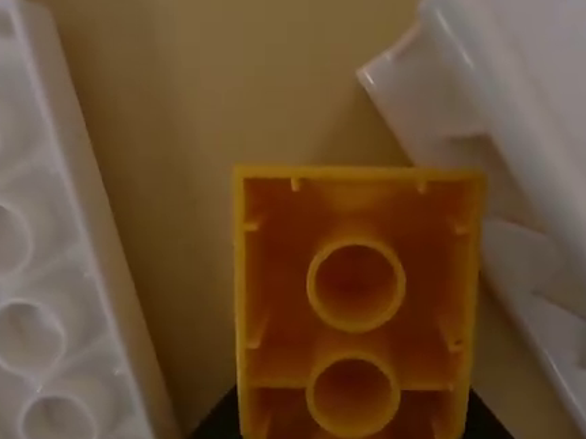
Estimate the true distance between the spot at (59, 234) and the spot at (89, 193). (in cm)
about 0.8 cm
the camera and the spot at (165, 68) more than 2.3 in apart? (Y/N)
Y
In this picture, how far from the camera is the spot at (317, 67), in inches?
about 3.5 in
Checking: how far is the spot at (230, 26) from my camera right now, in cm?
about 8.8 cm
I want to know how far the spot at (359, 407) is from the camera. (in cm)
about 7.9 cm
